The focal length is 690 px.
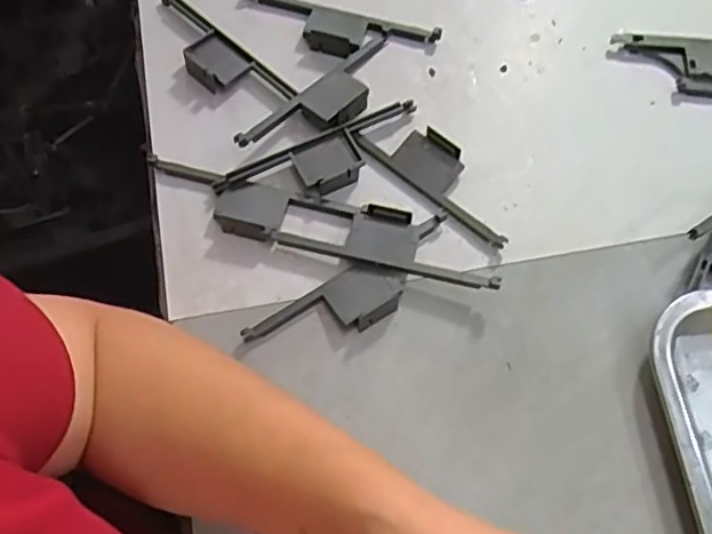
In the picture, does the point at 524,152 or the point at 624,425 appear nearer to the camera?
the point at 624,425

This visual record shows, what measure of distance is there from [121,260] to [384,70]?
0.425m

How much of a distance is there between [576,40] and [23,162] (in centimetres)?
63.0

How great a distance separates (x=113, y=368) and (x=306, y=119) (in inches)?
8.18

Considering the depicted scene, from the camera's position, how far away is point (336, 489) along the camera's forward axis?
0.255m

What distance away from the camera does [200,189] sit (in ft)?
1.391

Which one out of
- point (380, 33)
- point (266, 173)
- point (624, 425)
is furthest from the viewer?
point (380, 33)

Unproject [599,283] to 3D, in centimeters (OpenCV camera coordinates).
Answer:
(14.6, 1.0, 41.3)

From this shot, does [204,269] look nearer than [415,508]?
No

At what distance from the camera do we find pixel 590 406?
15.12 inches

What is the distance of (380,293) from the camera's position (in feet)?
1.298

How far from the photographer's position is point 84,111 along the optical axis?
2.785ft

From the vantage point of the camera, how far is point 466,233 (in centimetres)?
41.9

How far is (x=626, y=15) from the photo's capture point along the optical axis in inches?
19.46

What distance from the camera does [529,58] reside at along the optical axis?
48.0 centimetres

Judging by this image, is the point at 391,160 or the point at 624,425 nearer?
the point at 624,425

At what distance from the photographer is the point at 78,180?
2.708 feet

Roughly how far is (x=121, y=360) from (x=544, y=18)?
0.376m

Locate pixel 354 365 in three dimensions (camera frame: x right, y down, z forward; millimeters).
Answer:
(-1, 55, 387)

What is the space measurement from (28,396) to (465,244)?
25.5cm

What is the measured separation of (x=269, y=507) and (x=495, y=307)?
18.4 centimetres

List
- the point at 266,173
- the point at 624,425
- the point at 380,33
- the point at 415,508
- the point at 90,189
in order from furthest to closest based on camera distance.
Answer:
the point at 90,189 → the point at 380,33 → the point at 266,173 → the point at 624,425 → the point at 415,508

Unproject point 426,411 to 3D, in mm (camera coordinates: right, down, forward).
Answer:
(39, 79, 378)
